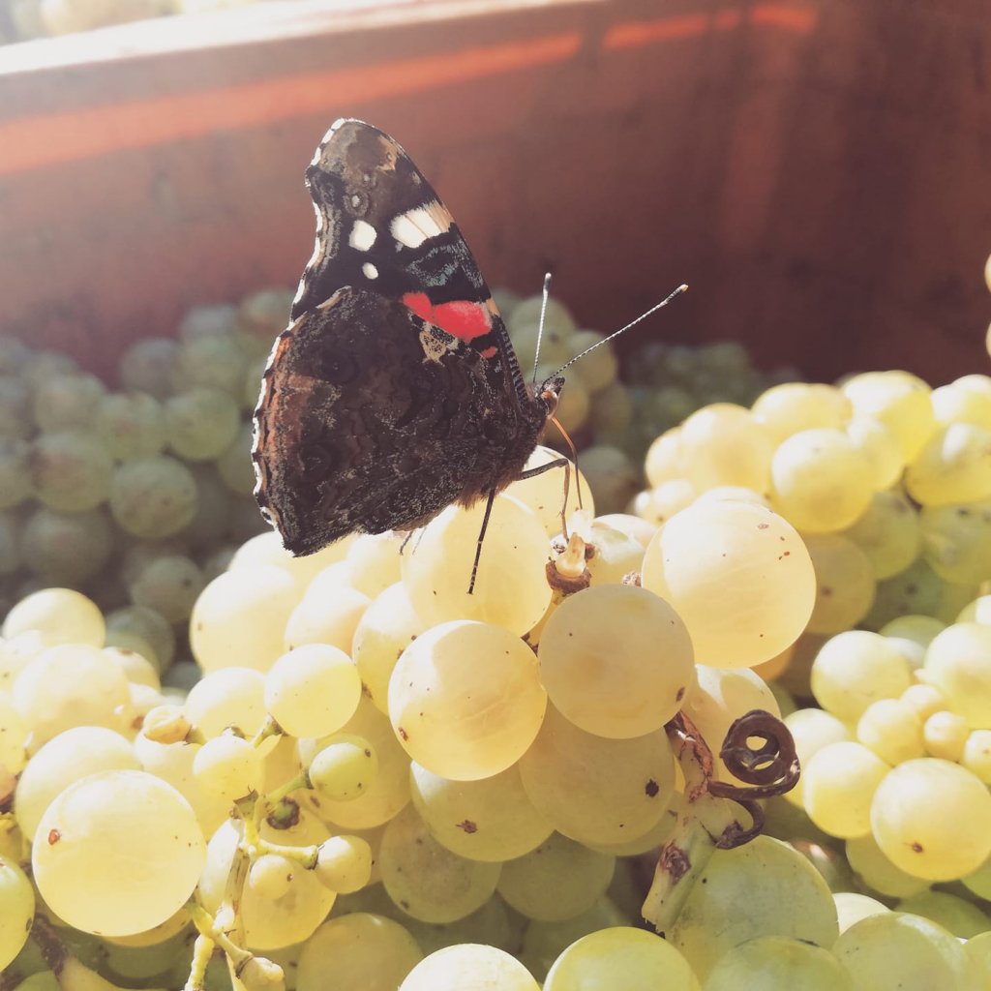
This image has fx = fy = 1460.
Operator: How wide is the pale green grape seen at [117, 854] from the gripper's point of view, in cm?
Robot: 1.4 centimeters
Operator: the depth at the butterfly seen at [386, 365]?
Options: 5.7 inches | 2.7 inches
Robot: 5.7 inches
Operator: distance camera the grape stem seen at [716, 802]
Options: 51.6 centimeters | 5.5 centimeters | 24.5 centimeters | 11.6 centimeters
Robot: 11.6 centimeters
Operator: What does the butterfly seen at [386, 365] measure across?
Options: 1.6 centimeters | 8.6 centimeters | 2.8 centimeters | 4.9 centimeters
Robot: 2.8 centimeters
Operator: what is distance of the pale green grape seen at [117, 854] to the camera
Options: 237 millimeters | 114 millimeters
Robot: 114 millimeters
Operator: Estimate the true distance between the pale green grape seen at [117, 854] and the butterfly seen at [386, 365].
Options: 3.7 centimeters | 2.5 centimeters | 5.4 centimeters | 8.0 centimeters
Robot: 5.4 centimeters
